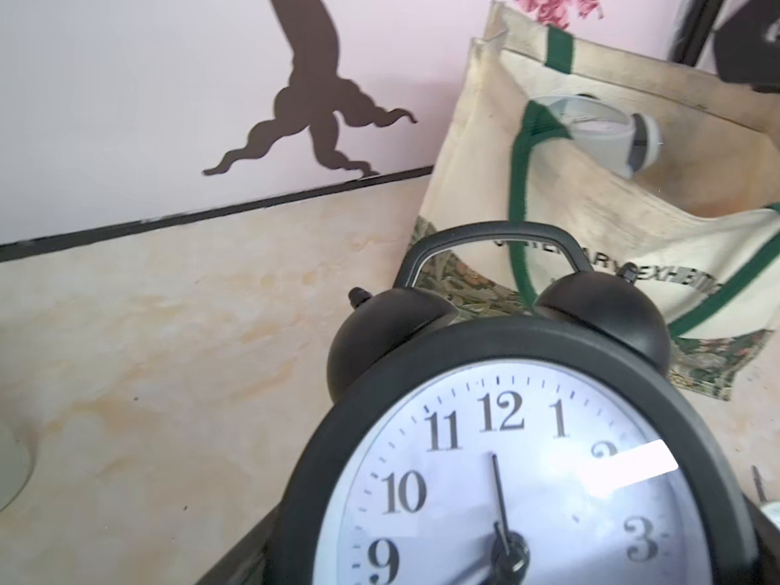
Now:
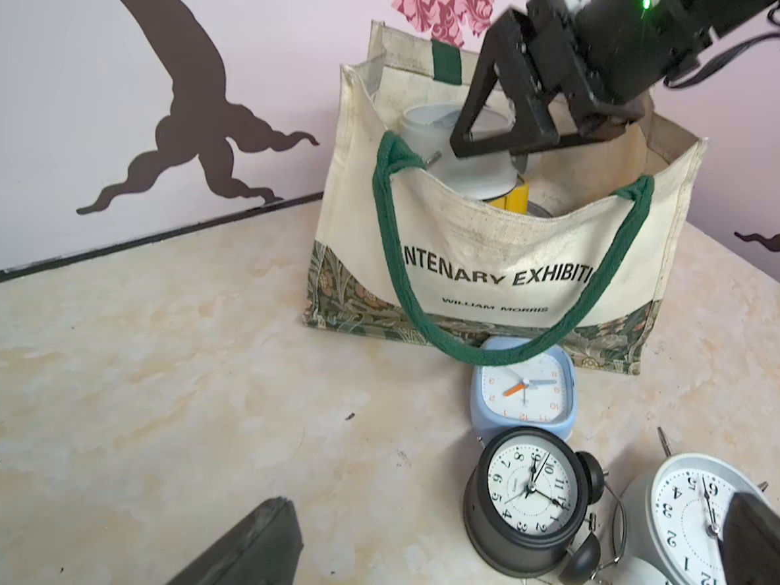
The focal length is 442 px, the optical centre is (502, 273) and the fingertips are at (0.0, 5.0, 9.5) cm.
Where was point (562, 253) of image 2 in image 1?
[691, 256]
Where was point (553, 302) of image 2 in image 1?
[665, 305]
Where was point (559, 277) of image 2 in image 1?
[680, 280]
